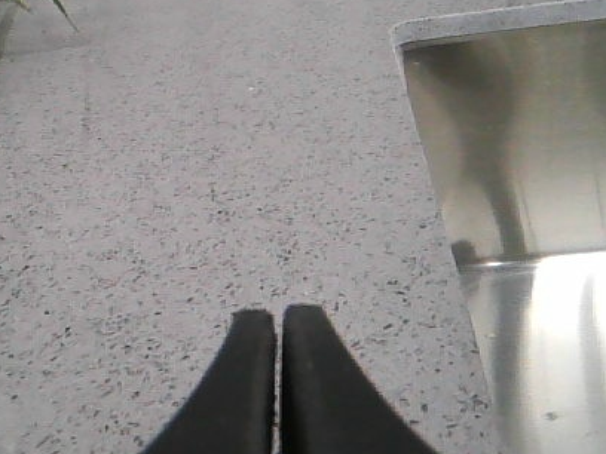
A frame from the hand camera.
Input: what is distance between the spot at pixel [593, 126] and the spot at pixel [361, 405]
(Unit: m) Tell me briefly.
Output: Roughly 0.467 meters.
Input: How much farther from the viewer is the spot at pixel [593, 126] than the spot at pixel [361, 405] in m? Answer in a sentence.
Output: The spot at pixel [593, 126] is 0.417 meters farther back.
Input: Tell me whether the spot at pixel [297, 254] is closer to the camera than the spot at pixel [386, 410]. (yes/no)
Output: No
Input: depth from camera for the spot at pixel [499, 190]
(Unit: m) Answer in a sentence.
Output: It's 0.534 meters away.
Input: Could you estimate how far the spot at pixel [588, 190] is from the camera in m? Answer in a sentence.
Output: It's about 0.534 meters away.
Input: How much distance lies between the spot at pixel [499, 190] and the spot at pixel [297, 254], point to point in m? Tell me briefly.
Output: Around 0.298 meters.
Input: I need to know if the spot at pixel [452, 438] is closer than 0.1 meters to the camera. (yes/no)
Output: No
Input: How far are the spot at pixel [386, 410] and the spot at pixel [452, 438] from each other in m? Tell me briefly.
Output: roughly 0.126 meters
